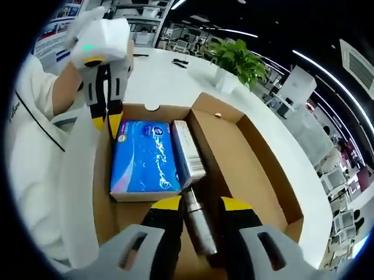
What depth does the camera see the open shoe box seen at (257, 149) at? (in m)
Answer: about 0.271m
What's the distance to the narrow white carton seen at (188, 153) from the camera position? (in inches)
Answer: about 7.6in
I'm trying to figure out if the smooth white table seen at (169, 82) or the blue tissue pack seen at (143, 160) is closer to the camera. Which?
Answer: the blue tissue pack
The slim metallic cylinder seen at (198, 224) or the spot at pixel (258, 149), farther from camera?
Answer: the spot at pixel (258, 149)
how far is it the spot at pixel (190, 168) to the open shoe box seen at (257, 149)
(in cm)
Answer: about 18.2cm
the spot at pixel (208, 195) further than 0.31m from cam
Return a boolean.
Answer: false
